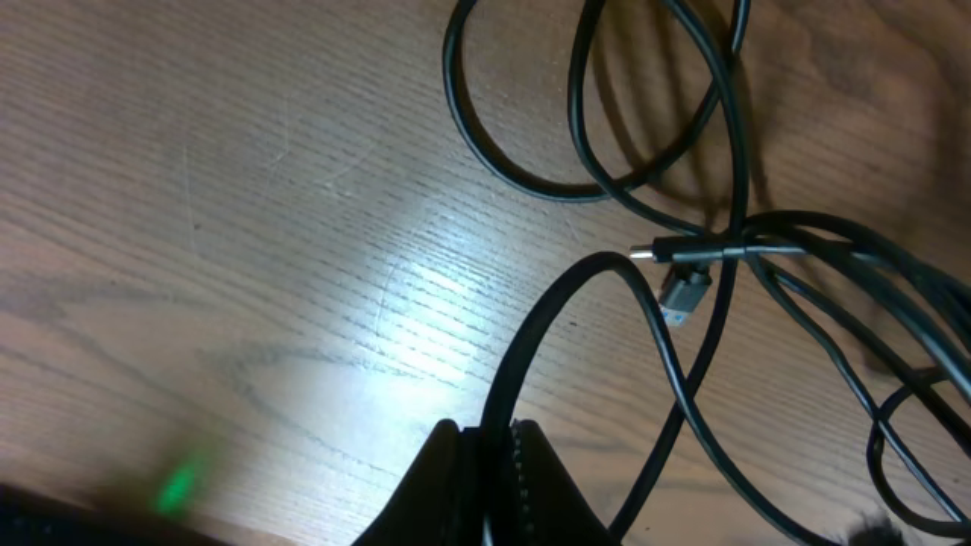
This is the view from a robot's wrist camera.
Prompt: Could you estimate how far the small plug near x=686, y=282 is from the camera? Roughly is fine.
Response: 0.19 m

